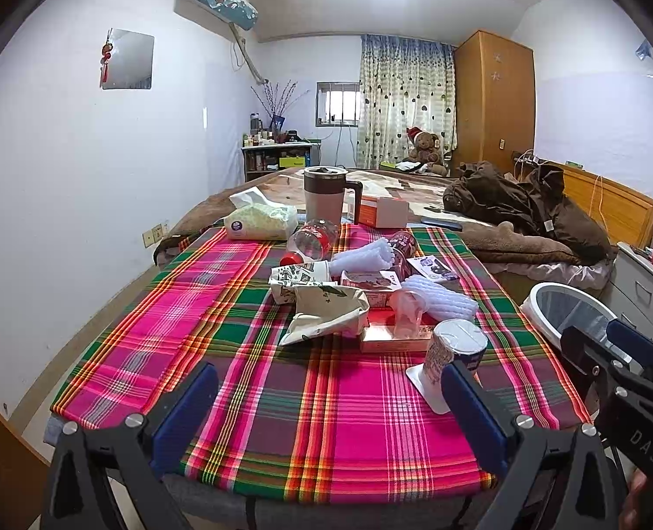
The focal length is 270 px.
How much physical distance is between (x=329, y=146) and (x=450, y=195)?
2.02m

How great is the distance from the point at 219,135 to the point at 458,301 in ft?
7.52

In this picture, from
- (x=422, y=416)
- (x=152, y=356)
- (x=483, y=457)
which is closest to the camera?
(x=483, y=457)

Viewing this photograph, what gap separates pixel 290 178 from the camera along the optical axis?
145.5cm

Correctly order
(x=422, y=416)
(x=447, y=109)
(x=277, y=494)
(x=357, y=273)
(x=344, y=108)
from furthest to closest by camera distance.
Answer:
(x=344, y=108) > (x=447, y=109) > (x=357, y=273) > (x=422, y=416) > (x=277, y=494)

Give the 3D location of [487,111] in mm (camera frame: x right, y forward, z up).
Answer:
(1291, 1630, 1284)

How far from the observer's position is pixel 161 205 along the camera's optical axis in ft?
4.63

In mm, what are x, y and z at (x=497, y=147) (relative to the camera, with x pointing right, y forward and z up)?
(1402, 1740, 1007)

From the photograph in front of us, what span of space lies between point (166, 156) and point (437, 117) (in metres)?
2.50

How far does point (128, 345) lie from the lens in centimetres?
24.4

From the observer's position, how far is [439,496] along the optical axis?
11.9cm

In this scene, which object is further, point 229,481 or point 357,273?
point 357,273

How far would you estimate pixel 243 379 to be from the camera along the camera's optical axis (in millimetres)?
221

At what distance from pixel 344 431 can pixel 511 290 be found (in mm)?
816

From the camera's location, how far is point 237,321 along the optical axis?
0.30 m

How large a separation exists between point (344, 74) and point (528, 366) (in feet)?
9.86

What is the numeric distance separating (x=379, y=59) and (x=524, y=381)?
3.02 metres

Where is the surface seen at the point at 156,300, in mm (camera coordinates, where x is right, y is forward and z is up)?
(-246, 332, -47)

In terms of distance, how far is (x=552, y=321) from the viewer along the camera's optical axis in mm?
397

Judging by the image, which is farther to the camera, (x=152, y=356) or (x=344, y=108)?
(x=344, y=108)

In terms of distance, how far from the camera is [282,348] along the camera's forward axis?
0.863 ft

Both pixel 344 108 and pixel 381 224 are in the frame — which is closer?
pixel 381 224

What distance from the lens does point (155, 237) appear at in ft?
4.55
